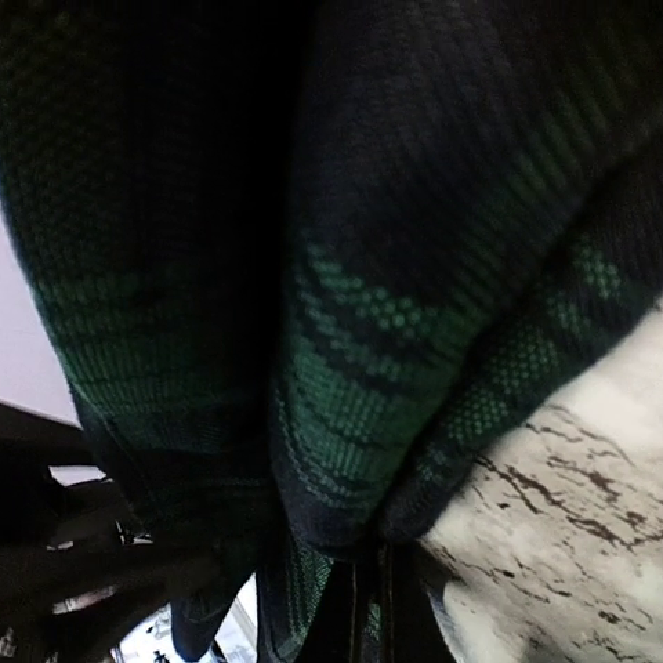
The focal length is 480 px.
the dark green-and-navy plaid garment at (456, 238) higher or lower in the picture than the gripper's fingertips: higher
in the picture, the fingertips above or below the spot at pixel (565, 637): above
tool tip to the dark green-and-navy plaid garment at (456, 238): 3.1in
